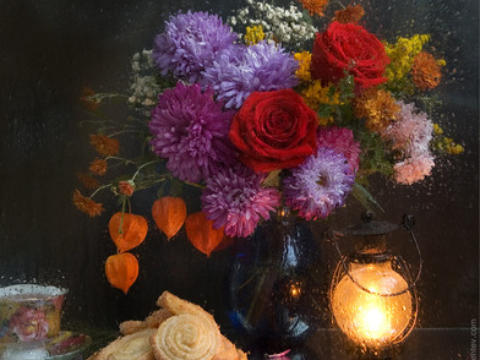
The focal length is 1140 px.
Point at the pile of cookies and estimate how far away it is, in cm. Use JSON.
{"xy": [168, 342], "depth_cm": 125.7}
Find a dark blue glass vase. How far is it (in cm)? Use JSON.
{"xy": [277, 285], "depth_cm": 140.2}
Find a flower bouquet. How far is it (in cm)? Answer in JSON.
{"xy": [260, 123], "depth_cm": 125.3}
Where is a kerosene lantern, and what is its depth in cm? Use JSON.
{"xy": [375, 304], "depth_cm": 134.7}
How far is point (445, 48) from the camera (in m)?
1.603
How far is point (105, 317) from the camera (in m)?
1.590
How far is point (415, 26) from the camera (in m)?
1.596
